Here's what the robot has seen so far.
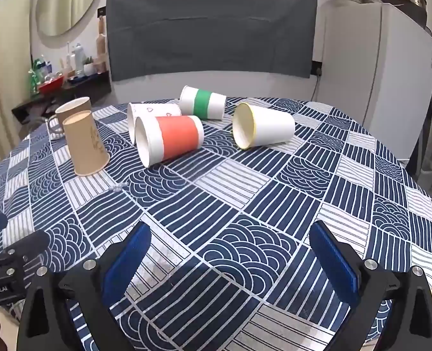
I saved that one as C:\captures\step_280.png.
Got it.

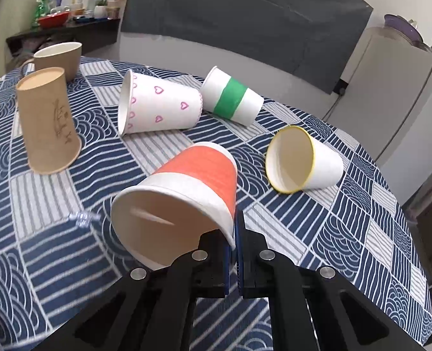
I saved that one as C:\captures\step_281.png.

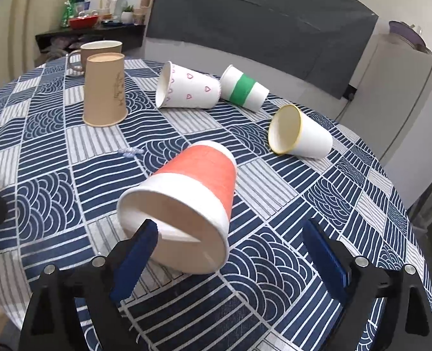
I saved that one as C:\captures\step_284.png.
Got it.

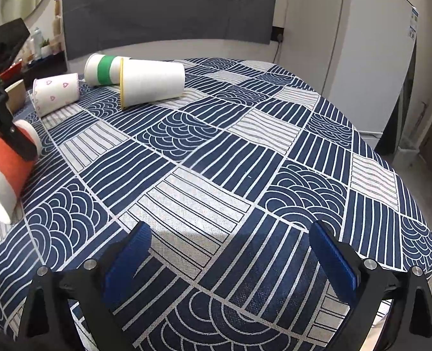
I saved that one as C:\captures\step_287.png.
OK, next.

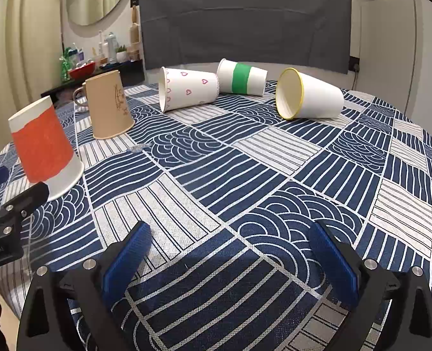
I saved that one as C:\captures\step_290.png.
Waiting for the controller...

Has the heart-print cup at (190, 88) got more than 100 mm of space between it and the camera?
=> yep
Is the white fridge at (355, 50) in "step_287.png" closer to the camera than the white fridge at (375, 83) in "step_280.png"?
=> yep
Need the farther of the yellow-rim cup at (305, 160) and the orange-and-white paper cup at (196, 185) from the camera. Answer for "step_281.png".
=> the yellow-rim cup
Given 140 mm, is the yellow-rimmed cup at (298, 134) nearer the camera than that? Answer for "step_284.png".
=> nope
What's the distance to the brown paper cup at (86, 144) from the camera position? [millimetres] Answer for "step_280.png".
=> 245 mm
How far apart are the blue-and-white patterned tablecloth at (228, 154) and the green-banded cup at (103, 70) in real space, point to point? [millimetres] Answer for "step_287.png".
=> 306 mm
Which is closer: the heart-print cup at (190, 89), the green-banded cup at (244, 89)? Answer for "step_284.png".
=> the heart-print cup
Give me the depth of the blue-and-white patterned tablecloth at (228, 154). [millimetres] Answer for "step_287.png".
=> 191 mm
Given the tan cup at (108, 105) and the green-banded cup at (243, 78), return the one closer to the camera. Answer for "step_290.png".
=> the tan cup
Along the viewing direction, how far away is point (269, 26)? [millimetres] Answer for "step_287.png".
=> 794 mm
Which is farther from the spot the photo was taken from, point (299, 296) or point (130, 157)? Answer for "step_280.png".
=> point (130, 157)
